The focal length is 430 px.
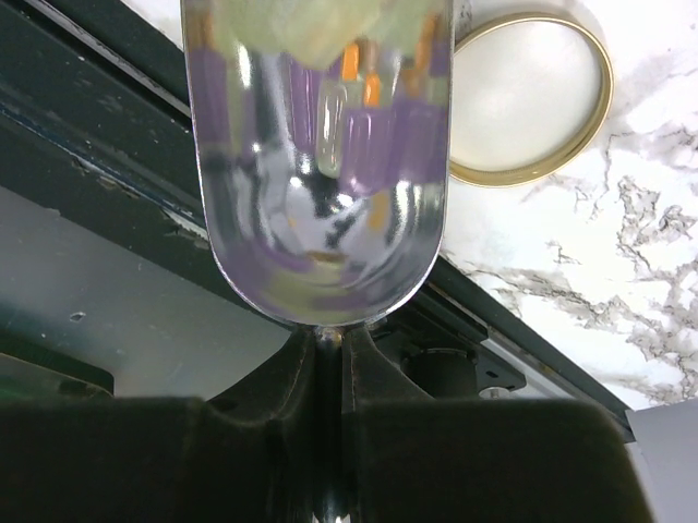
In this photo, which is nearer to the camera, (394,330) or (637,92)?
(637,92)

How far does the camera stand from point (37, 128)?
235 mm

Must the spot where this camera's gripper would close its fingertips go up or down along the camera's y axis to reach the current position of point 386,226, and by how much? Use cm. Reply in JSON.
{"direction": "up", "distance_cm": 3.0}

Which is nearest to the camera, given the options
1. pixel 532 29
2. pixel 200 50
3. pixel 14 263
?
pixel 200 50

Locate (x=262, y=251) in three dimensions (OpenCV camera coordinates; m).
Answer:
(-0.024, -0.003, 0.113)

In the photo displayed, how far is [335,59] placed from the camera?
0.342 ft

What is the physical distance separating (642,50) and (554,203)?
0.089m

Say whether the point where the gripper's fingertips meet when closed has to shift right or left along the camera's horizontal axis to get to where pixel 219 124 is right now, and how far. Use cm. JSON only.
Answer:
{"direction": "left", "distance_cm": 2.7}

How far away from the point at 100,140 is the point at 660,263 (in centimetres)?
35.9

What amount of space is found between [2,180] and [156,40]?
15.5 centimetres

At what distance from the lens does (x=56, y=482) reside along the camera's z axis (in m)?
0.030

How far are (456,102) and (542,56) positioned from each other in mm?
41

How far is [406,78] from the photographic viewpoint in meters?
0.107

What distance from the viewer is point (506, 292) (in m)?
0.321

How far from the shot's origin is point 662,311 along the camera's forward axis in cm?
32.4

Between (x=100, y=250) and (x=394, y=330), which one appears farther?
(x=394, y=330)

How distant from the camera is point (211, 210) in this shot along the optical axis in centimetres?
11.0

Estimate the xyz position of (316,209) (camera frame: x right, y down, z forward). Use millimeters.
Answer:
(-9, -14, 114)

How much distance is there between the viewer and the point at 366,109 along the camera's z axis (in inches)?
4.23

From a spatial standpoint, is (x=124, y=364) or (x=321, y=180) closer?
(x=321, y=180)

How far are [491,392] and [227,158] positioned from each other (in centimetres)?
40.2

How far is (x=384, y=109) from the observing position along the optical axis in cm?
10.8

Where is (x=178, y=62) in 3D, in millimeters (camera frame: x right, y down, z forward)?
(-84, -97, 204)

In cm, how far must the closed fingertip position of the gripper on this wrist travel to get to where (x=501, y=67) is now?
13.8

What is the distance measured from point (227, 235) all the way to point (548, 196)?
20.3 cm

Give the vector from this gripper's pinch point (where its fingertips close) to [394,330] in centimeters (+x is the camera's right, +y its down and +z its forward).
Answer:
(4.2, 3.7, 21.7)

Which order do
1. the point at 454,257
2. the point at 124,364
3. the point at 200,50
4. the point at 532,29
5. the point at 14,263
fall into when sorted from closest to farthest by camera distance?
the point at 200,50 < the point at 532,29 < the point at 454,257 < the point at 14,263 < the point at 124,364
